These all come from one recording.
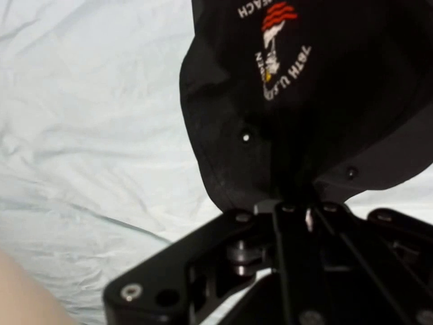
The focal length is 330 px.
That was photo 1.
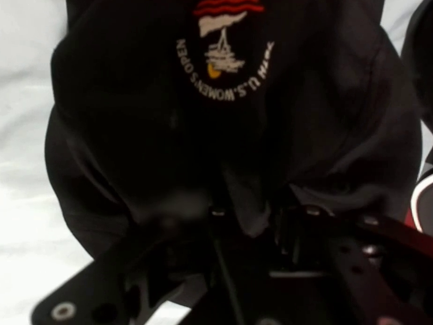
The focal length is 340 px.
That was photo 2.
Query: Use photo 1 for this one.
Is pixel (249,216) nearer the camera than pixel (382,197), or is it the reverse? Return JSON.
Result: {"result": "pixel (249,216)"}
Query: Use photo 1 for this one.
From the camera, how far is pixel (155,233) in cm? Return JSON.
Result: {"result_cm": 71.0}
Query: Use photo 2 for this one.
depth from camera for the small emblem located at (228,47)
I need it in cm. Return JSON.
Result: {"result_cm": 16.7}
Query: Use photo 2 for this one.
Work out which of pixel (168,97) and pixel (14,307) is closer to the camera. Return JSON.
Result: {"result": "pixel (168,97)"}
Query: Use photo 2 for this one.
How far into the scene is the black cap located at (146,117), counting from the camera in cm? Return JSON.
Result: {"result_cm": 16.3}
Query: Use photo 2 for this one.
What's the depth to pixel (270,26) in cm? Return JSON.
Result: {"result_cm": 16.7}
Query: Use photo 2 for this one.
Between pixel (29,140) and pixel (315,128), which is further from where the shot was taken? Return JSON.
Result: {"result": "pixel (29,140)"}
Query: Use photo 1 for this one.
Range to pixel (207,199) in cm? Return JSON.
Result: {"result_cm": 58.9}
